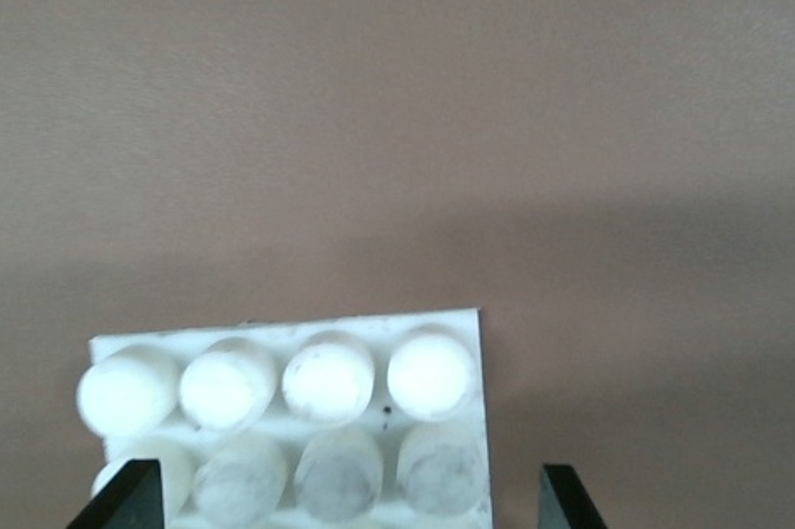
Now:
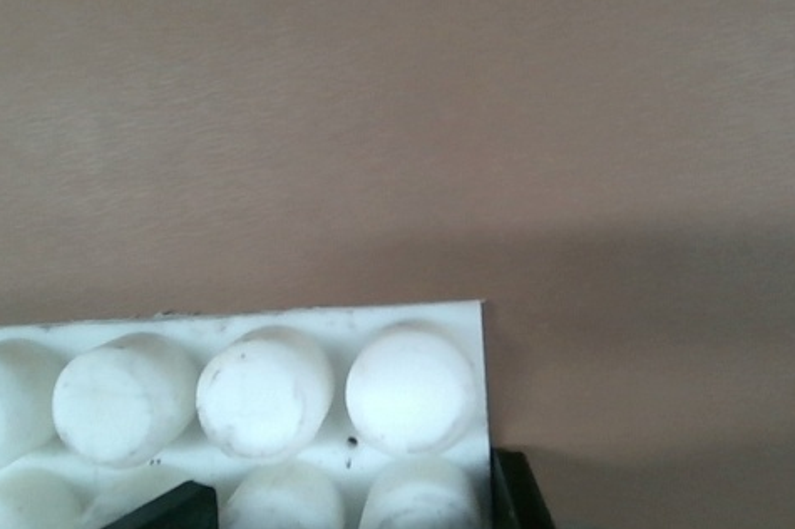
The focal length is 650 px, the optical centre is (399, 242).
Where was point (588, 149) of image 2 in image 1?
[493, 220]
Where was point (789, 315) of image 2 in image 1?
[635, 336]
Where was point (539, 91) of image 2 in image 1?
[459, 178]
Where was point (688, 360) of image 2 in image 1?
[565, 369]
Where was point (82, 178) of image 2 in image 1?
[123, 241]
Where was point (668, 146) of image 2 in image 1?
[551, 218]
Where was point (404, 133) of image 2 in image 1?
[361, 208]
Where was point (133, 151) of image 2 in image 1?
[161, 221]
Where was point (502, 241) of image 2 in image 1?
[433, 286]
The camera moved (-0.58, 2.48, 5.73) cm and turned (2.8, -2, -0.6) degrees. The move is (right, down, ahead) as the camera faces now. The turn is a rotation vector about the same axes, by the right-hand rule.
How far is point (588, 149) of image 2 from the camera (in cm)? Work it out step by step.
Same point in image 1: (493, 220)
Lens distortion: small
With the camera's turn undone = (493, 220) rotated by (-2.8, 2, 0.6) degrees = (516, 253)
Disparity in y = 253 − 149 = 104 px
Pixels from centre = 253 − 242 = 11 px
Depth = (focal length × move down − pixels from centre × move ahead) ÷ disparity = (650 × 2.48 − 11 × 5.73) ÷ 104 = (1612 − 63.03) ÷ 104 = 1548.97 ÷ 104 = 14.9 cm
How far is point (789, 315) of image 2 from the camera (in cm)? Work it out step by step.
Same point in image 1: (635, 336)
Lens distortion: small
With the camera's turn undone = (635, 336) rotated by (-2.8, 2, 0.6) degrees = (662, 373)
Disparity in x = 662 − 789 = -127 px
Pixels from centre = 662 − 399 = 263 px
Depth = (focal length × move right − pixels from centre × move ahead) ÷ disparity = (650 × (-0.58) − 263 × 5.73) ÷ (-127) = (-377 − 1506.99) ÷ (-127) = -1883.99 ÷ (-127) = 14.8 cm
